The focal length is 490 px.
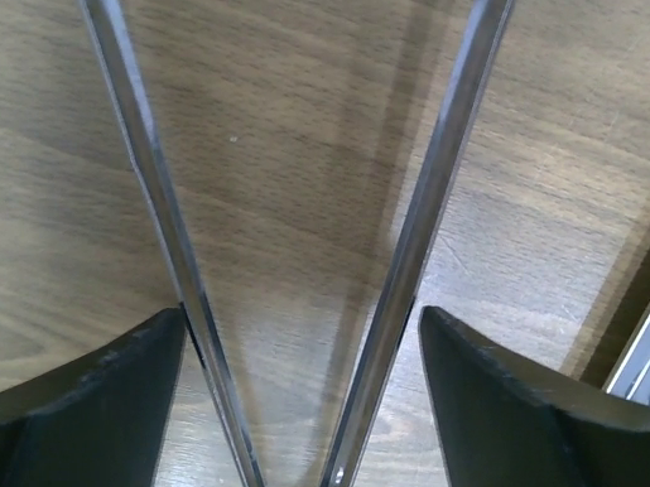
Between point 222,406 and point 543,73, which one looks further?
point 222,406

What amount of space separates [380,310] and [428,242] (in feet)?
0.089

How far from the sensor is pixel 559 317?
0.562 feet

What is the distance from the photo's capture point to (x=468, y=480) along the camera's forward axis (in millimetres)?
109

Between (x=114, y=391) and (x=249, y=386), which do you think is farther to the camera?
(x=249, y=386)

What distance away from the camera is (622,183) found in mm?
159

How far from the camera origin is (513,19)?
14.1 cm

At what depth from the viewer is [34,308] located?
0.487 ft

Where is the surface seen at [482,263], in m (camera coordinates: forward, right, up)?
(0.162, 0.051, -0.006)

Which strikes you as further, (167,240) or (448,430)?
(167,240)

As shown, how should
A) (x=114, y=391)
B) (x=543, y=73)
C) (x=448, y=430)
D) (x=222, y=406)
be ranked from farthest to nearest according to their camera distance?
(x=222, y=406), (x=543, y=73), (x=448, y=430), (x=114, y=391)

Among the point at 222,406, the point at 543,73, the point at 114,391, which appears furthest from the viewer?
the point at 222,406

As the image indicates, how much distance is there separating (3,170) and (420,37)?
12.3 cm

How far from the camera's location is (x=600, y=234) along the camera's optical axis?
0.164 metres

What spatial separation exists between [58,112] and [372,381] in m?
0.128

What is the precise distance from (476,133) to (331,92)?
4.5 cm

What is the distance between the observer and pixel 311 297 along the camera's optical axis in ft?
0.519

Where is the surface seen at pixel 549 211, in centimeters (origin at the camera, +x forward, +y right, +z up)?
(15.9, 7.1, 1.0)

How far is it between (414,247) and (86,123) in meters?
0.103

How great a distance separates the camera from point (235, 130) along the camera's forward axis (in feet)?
0.460

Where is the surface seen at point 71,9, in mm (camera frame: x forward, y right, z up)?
(126, -66, 61)

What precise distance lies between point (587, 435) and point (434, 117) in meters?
0.103

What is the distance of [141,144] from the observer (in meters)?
0.137
